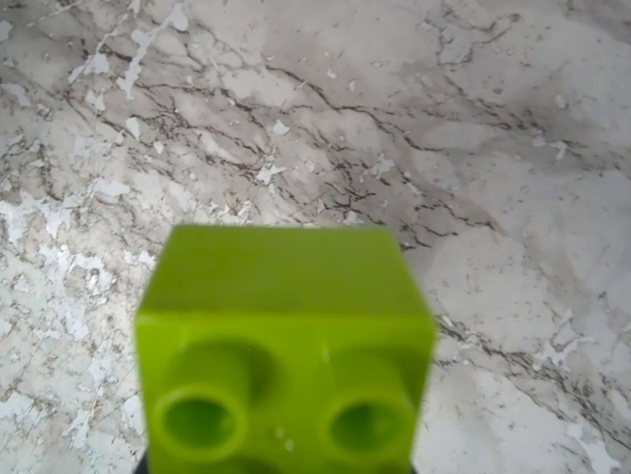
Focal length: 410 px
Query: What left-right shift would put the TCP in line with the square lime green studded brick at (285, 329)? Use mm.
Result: right by 3 millimeters
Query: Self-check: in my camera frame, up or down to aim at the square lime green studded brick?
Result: up
